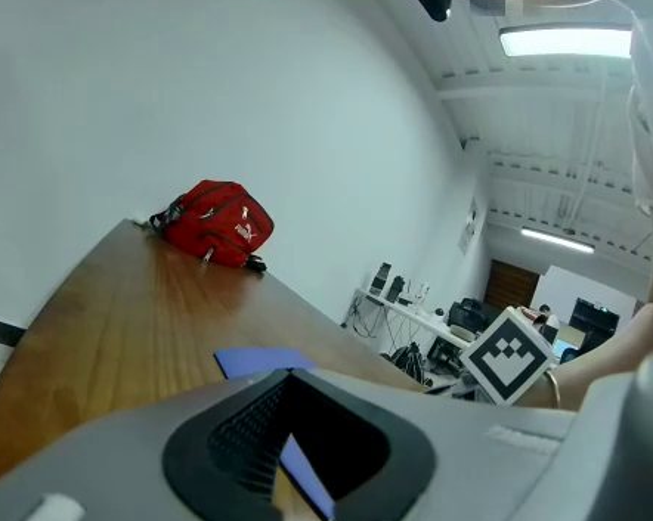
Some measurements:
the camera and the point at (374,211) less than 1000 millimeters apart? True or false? False.
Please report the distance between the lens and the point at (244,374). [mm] ~231 millimeters.
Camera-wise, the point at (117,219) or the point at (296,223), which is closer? The point at (117,219).
